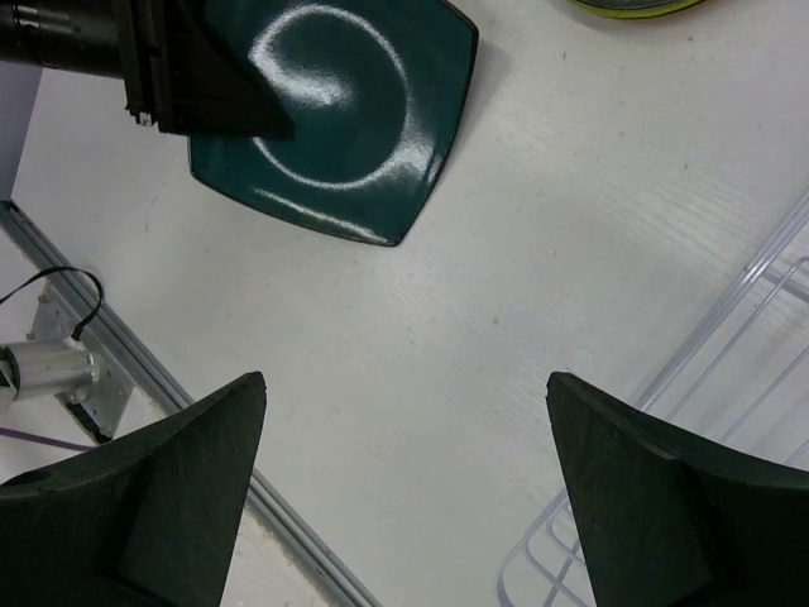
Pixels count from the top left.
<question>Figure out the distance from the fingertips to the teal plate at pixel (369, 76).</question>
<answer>About 11.1 inches</answer>
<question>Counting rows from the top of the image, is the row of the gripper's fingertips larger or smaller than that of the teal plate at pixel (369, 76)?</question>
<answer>Larger</answer>
